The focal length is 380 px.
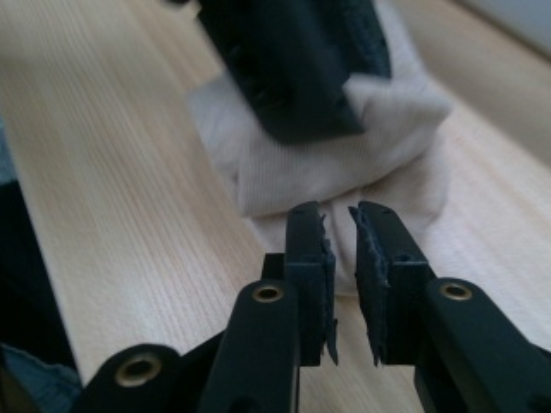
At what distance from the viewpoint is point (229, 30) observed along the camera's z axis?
75mm

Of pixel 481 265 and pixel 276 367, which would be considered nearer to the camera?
pixel 276 367

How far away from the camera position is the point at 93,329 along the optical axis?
13.1cm

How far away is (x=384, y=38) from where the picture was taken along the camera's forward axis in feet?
0.305

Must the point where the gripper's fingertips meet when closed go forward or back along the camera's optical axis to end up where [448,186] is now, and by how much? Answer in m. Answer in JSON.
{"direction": "forward", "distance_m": 0.024}

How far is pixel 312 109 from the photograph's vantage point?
0.266ft

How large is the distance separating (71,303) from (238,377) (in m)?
0.116

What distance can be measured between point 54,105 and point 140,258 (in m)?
0.101

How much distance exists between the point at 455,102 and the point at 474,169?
35 millimetres

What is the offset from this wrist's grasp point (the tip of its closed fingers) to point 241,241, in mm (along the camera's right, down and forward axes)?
(-30, 6, 27)

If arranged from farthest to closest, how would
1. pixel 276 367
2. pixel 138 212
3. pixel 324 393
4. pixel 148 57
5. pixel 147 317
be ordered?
pixel 148 57 → pixel 138 212 → pixel 147 317 → pixel 324 393 → pixel 276 367

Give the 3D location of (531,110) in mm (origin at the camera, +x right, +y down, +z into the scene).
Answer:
(106, -40, 146)

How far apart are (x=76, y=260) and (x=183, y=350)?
0.056m

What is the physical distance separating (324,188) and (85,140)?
4.89 inches

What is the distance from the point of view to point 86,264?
0.144 meters

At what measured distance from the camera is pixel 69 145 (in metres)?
0.175

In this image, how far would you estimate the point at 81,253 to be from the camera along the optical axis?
0.147 meters

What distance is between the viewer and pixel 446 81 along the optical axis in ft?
0.524

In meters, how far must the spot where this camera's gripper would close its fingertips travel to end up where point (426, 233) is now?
0.038

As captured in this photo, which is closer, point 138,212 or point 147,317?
point 147,317

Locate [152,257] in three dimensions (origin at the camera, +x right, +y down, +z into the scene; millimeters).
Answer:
(-45, 19, 141)

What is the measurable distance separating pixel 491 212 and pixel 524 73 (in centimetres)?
7.4

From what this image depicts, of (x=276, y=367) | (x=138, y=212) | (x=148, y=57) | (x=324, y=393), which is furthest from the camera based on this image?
(x=148, y=57)

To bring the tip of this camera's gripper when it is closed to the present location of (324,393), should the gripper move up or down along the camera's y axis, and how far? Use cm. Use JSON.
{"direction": "down", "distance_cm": 4.9}

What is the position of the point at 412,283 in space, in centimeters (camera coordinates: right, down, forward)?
(2.3, 1.3, 6.2)

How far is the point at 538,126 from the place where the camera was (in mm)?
142

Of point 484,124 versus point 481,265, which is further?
point 484,124
